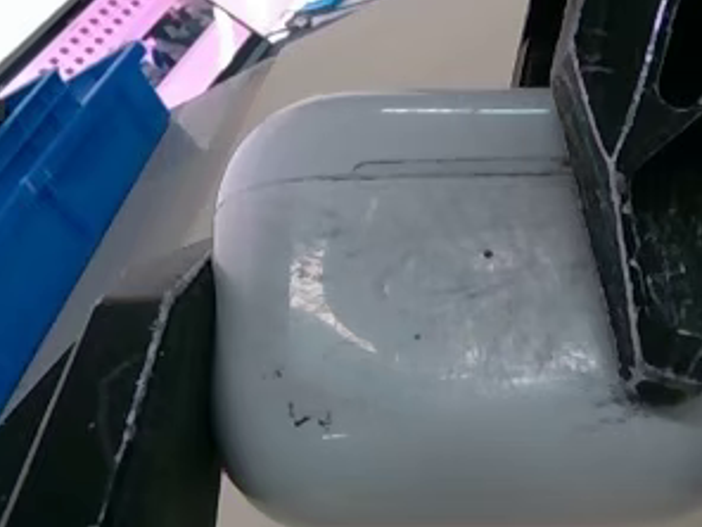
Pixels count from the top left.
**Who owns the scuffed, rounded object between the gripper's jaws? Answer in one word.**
Unknown

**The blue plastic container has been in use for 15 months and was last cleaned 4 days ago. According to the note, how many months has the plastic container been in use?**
The plastic container has been in use for 15 months.

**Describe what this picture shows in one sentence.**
A scuffed, rounded, pale grey case with a seam near its top sits between two black gripper fingers, with a blue plastic container and a pink perforated object in the background.

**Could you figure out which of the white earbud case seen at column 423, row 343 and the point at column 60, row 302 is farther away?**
The point at column 60, row 302.

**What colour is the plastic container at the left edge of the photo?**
Blue

